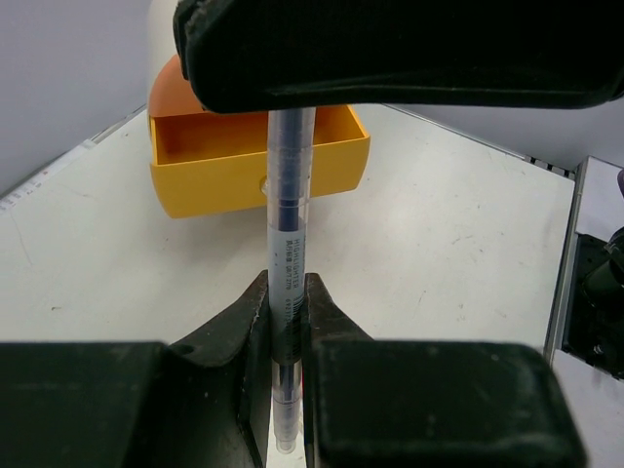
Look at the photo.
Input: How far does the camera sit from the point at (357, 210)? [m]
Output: 0.567 m
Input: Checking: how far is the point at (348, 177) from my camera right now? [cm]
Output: 44.2 cm
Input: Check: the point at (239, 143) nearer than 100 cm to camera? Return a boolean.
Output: true
